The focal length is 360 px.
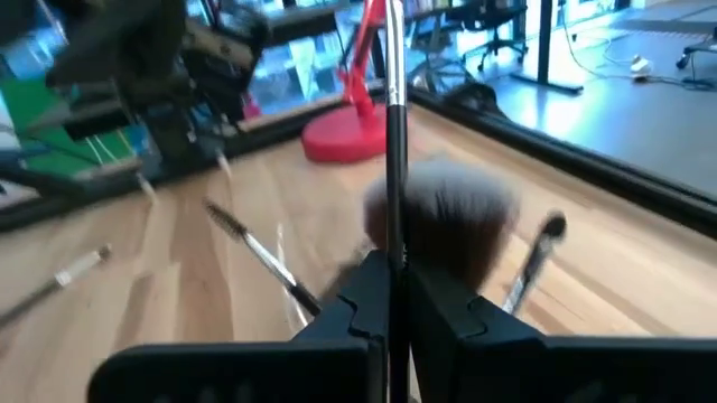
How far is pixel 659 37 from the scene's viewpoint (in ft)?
10.579

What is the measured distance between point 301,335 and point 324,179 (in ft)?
1.231

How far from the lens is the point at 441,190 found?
0.096 m

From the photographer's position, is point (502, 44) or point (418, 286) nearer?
point (418, 286)

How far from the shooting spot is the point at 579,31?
12.189ft

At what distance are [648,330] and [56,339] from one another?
41.2 cm

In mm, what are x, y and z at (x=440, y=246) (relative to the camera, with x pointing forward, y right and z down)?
(95, 20, 12)

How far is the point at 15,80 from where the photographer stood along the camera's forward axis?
2.416m

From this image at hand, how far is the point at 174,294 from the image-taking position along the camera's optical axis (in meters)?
0.305

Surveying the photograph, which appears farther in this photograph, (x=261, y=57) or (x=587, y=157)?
(x=587, y=157)

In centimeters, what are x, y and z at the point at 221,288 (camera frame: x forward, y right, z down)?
(30.1, -12.0, 7.1)

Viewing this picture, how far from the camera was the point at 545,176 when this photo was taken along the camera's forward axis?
0.347 m

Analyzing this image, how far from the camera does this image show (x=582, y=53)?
3301mm

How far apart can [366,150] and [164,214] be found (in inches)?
10.08

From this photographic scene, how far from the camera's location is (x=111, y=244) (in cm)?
39.8

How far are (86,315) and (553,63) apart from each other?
3.742 meters

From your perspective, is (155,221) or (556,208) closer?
(556,208)
